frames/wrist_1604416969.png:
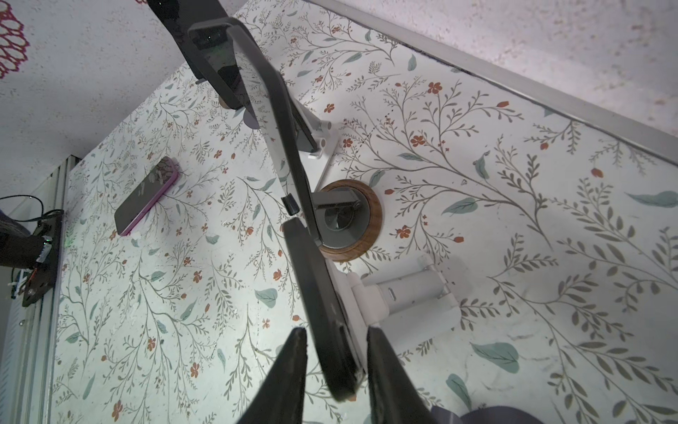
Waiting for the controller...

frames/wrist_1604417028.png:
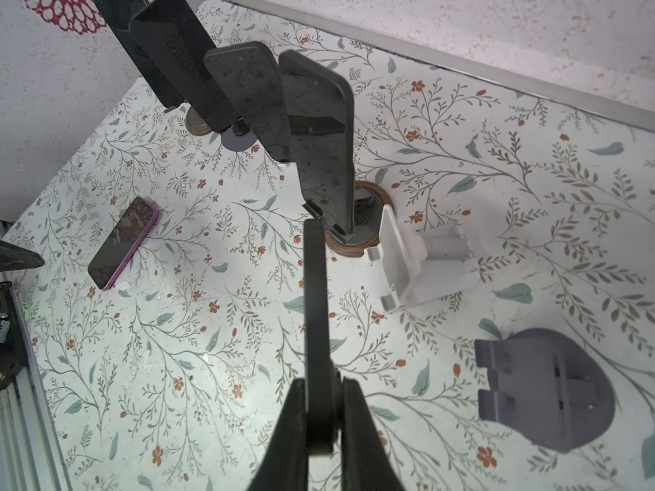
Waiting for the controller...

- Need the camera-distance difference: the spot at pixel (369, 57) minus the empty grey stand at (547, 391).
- 24.7 centimetres
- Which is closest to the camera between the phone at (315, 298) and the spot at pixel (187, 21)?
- the phone at (315, 298)
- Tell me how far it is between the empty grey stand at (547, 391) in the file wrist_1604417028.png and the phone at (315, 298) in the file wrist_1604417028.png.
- 16.8 centimetres
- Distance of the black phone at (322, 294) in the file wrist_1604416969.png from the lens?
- 9.1 centimetres
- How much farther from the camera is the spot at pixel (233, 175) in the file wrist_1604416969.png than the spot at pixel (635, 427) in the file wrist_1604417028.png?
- 16.7 centimetres
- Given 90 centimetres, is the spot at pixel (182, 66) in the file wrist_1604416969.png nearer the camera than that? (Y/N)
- Y
